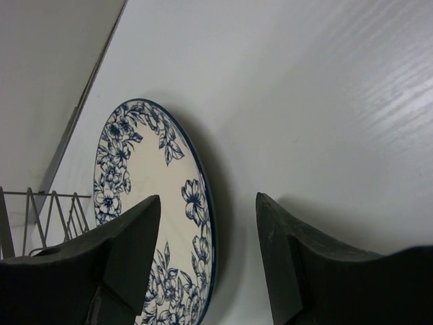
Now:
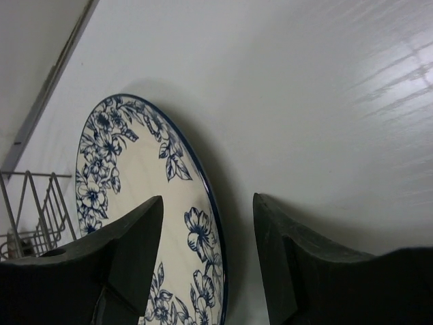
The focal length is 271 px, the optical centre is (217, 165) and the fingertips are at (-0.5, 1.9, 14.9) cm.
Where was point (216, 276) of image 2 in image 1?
[208, 230]
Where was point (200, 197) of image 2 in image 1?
[191, 169]
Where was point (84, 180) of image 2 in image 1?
[100, 189]
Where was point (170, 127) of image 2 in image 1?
[164, 114]
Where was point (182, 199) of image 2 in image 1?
[178, 177]
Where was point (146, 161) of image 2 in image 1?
[150, 156]
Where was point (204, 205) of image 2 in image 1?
[195, 174]
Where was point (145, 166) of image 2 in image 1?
[149, 161]
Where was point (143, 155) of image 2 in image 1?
[147, 152]
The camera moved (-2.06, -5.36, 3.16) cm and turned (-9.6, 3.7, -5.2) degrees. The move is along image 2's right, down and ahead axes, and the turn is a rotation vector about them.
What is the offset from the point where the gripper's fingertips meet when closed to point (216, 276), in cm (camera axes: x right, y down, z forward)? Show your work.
Same point in image 1: (208, 230)
Lens distortion: small
With the camera's turn undone = (208, 230) rotated by (9.6, -3.7, 5.2) degrees = (187, 182)
Disparity in y = 182 − 276 = -94 px
Pixels from centre = 182 − 165 = 17 px
Depth = (focal length × move down − pixels from centre × move ahead) / disparity = (271 × (-5.36) − 17 × 3.16) / (-94) = (-1452.56 − 53.72) / (-94) = -1506.28 / (-94) = 16.0 cm
Right of the camera = (x − centre x) × depth / focal length = (216 − 217) × 16.0 / 271 = -0.1 cm
Down from the camera = (y − centre y) × depth / focal length = (276 − 165) × 16.0 / 271 = 6.6 cm
From the fingertips = (right, down, depth) − fingertips = (-0.1, 6.6, 16.0) − (-0.5, 1.9, 14.9) = (0.4, 4.7, 1.1) cm
Between the fingers? no
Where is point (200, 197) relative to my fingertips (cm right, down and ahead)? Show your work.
Same point in image 1: (191, 169)
Lens distortion: small
With the camera's turn undone = (191, 169) rotated by (9.6, -3.7, 5.2) degrees = (175, 120)
Disparity in y = 120 − 197 = -77 px
Pixels from centre = 120 − 165 = -45 px
Depth = (focal length × move down − pixels from centre × move ahead) / disparity = (271 × (-5.36) − (-45) × 3.16) / (-77) = (-1452.56 − (-142.2)) / (-77) = -1310.36 / (-77) = 17.0 cm
Right of the camera = (x − centre x) × depth / focal length = (200 − 217) × 17.0 / 271 = -1.1 cm
Down from the camera = (y − centre y) × depth / focal length = (197 − 165) × 17.0 / 271 = 2.0 cm
From the fingertips = (right, down, depth) − fingertips = (-1.1, 2.0, 17.0) − (-0.5, 1.9, 14.9) = (-0.6, 0.1, 2.1) cm
Between the fingers? maybe
